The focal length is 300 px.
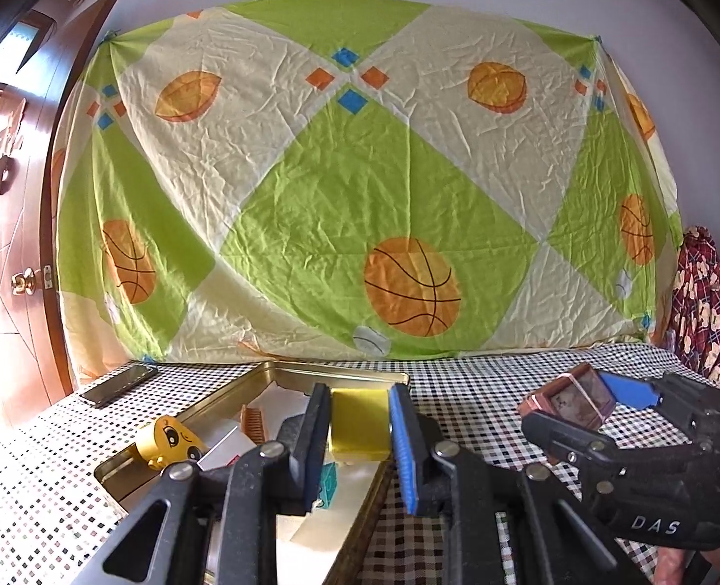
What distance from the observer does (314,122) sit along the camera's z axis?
0.417 metres

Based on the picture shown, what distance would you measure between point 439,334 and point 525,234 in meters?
0.230

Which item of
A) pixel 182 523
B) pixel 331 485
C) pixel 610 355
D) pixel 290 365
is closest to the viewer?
pixel 182 523

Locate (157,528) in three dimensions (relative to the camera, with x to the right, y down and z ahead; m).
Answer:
(-0.050, 0.056, 0.043)

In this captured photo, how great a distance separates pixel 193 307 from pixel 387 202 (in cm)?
36.7

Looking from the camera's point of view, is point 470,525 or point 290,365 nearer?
point 470,525

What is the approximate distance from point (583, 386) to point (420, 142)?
41.2 cm

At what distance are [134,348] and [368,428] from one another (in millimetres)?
568

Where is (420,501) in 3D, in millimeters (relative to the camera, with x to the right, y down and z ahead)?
(16, 53, 62)

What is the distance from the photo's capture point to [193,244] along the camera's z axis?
1.491 ft

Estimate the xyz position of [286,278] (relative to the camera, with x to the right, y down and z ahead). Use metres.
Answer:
(-0.114, -0.022, 0.459)

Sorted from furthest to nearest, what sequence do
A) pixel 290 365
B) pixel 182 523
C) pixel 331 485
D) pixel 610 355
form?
pixel 610 355, pixel 290 365, pixel 331 485, pixel 182 523

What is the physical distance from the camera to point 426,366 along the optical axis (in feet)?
1.565

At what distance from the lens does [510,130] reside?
42.7 centimetres

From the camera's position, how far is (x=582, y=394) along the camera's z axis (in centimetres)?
13.3

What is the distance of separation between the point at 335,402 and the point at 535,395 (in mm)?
103

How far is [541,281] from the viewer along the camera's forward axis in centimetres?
46.3

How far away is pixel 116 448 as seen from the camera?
0.220m

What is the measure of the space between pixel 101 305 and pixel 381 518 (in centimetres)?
64.0

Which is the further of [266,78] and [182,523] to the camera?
[266,78]

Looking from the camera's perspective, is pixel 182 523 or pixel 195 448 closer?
pixel 182 523

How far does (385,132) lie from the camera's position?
423 mm

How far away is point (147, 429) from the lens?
0.568 feet
